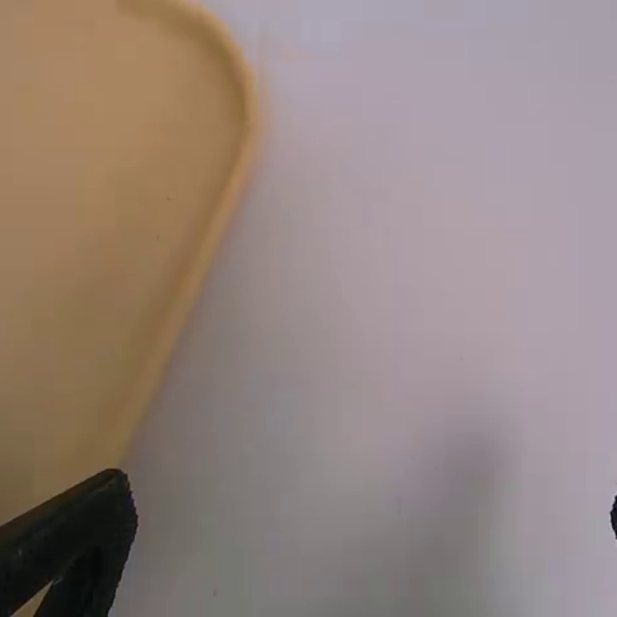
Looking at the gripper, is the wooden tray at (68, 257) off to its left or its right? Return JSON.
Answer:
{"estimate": "left"}
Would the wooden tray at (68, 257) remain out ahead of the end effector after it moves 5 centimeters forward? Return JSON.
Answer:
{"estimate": false}
